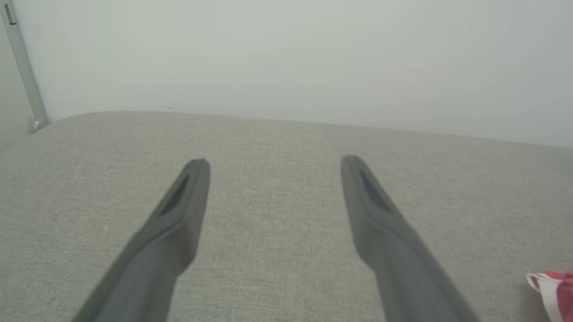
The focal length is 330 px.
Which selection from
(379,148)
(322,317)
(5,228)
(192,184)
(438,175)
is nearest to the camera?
(192,184)

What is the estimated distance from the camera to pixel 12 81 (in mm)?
621

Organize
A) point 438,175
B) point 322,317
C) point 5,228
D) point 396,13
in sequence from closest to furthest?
1. point 322,317
2. point 5,228
3. point 438,175
4. point 396,13

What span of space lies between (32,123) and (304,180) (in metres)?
0.655

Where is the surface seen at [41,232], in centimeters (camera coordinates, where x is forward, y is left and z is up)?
(27.6, 20.3, -6.0)

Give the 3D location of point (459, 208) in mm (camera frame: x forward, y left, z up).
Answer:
(325, -169, -46)

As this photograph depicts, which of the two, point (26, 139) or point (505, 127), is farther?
point (505, 127)

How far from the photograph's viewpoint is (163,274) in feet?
0.242

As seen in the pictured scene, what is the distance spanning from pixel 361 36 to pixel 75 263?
1.745ft

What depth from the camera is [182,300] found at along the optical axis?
0.230 metres

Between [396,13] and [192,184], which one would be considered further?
[396,13]

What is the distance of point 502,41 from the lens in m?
0.569

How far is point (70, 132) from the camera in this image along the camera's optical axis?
1.426ft

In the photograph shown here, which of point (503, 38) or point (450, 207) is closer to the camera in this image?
point (450, 207)

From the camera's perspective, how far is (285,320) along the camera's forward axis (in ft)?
0.730

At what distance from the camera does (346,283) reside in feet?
0.813

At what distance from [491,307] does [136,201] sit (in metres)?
0.302

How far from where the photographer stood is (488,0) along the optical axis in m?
0.536

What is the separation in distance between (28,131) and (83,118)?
317mm

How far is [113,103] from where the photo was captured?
694 millimetres

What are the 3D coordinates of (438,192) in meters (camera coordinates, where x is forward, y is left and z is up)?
(0.344, -0.156, -0.033)

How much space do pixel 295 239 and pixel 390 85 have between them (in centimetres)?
44.5

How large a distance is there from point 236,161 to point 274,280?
0.163 m
